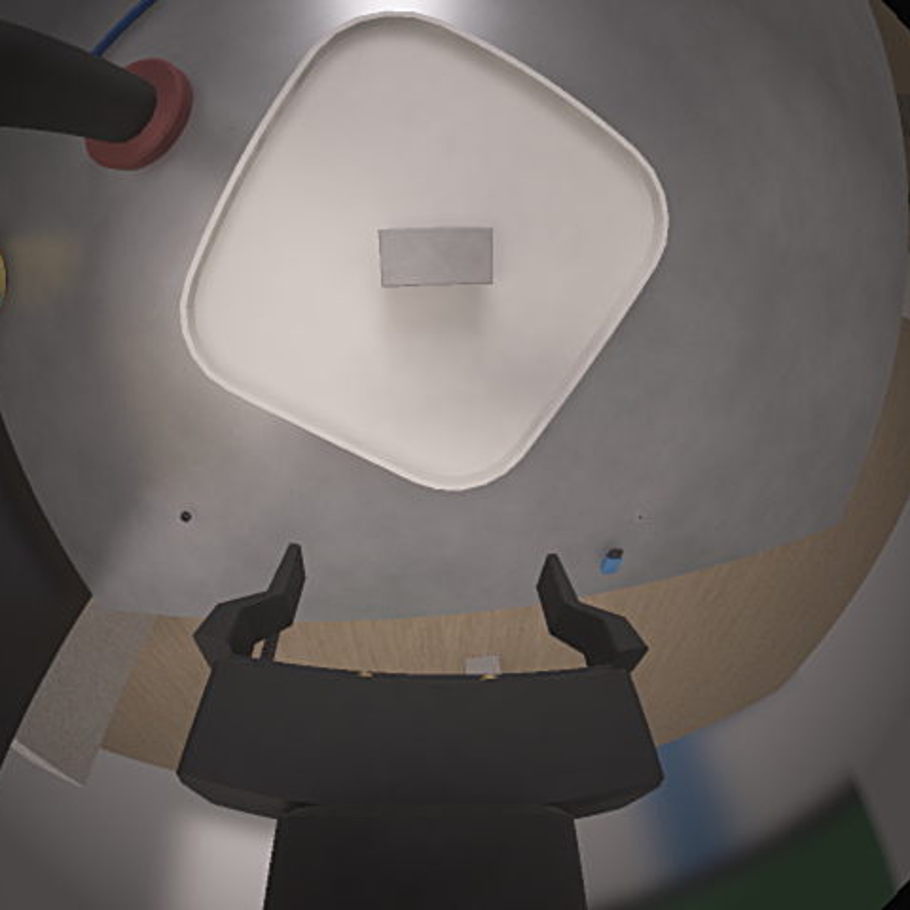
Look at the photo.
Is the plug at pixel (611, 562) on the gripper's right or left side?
right
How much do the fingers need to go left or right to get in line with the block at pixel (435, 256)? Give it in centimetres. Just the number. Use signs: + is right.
+0.7
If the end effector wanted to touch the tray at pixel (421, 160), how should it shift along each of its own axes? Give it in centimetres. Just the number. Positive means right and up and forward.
(-0.1, +17.4, +16.8)
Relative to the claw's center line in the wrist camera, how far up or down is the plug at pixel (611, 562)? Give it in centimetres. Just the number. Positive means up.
-16.6
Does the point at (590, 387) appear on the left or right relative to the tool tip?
right
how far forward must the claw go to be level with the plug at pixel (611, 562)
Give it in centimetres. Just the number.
16.6
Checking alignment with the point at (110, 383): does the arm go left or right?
left
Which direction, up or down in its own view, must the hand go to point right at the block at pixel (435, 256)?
up
